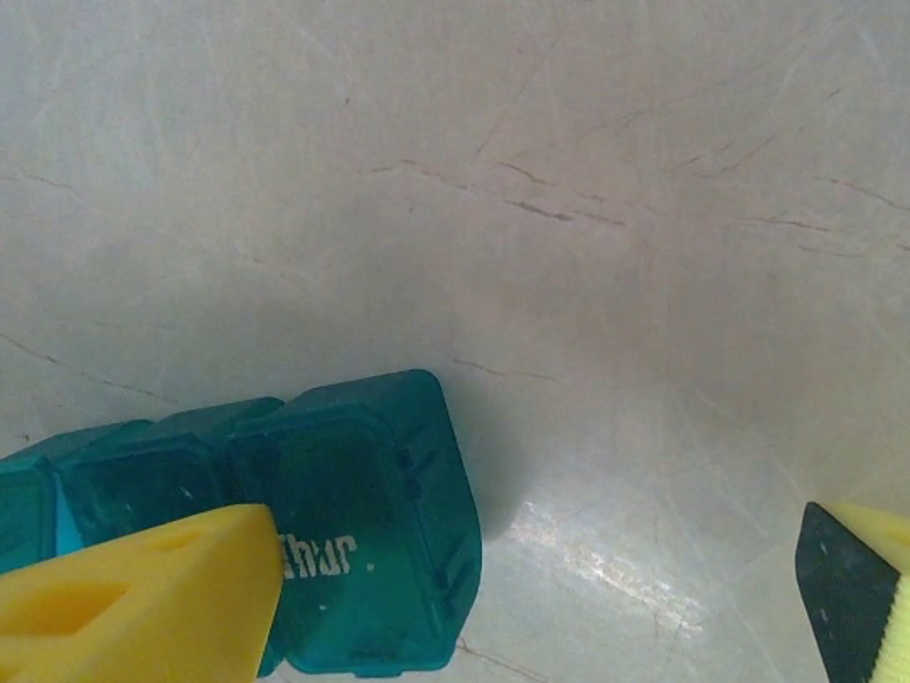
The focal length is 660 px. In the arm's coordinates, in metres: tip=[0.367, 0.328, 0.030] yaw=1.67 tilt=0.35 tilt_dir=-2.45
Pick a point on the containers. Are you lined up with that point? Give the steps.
Containers: at (361, 530)
Where the gripper would land: (558, 487)
Gap right in the picture ≈ -0.024 m
Gap up in the picture ≈ 0.003 m
Picture right, in the arm's axes = (cos(yaw), sin(yaw)) = (cos(1.67), sin(1.67)) = (-0.099, 0.995)
Picture up, in the arm's axes = (-sin(yaw), cos(yaw)) = (-0.995, -0.099)
Move = gap right × picture right + gap up × picture up = -0.024 × (-0.099, 0.995) + 0.003 × (-0.995, -0.099) = (-0.001, -0.024) m
Target = tip + move = (0.367, 0.328) + (-0.001, -0.024) = (0.366, 0.304) m
Length of the move = √((-0.001)² + (-0.024)²) = 0.024 m
Lined up (within 0.02 m)? 0.024 ≥ 0.02, so no
